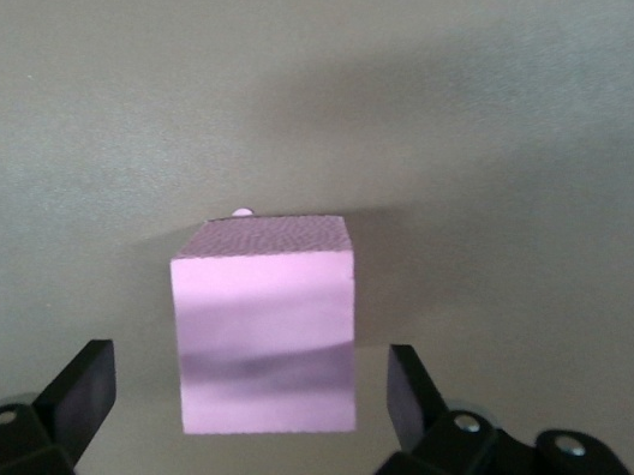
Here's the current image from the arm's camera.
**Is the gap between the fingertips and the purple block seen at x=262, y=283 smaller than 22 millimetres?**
no

